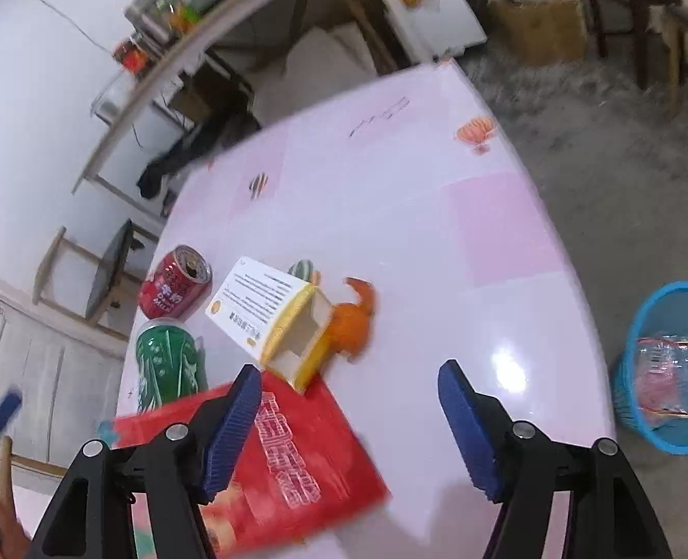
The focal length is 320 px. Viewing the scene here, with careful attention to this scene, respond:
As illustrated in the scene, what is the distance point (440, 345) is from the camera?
193 millimetres

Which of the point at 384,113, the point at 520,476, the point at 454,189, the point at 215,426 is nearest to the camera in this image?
the point at 520,476

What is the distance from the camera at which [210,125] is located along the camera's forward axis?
952 mm

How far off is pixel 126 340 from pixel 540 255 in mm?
1584

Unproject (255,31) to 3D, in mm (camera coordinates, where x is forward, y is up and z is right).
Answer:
(1203, 1272, -455)

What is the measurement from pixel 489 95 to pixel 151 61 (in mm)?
1096

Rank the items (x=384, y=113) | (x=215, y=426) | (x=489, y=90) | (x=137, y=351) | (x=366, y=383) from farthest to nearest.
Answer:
1. (x=489, y=90)
2. (x=384, y=113)
3. (x=137, y=351)
4. (x=366, y=383)
5. (x=215, y=426)

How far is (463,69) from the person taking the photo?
108.6 centimetres

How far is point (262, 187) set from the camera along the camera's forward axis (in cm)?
41.7

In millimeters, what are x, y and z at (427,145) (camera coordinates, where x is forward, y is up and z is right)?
(284, 132, 81)

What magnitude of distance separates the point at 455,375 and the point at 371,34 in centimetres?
137.6

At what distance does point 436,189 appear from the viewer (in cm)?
25.3

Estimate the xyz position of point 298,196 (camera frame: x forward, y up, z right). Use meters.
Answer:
(0.356, 0.097, -0.053)

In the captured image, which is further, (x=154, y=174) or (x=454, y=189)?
(x=154, y=174)

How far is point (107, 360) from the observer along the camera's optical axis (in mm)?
1247

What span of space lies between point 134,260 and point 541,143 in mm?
1853

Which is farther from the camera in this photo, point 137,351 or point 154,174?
point 154,174

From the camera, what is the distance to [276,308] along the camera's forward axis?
24.0cm

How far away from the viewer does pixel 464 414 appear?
0.277 feet

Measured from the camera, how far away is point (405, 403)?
0.19 metres

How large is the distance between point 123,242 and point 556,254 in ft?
4.57

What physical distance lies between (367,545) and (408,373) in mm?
122

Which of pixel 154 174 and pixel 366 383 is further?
pixel 154 174
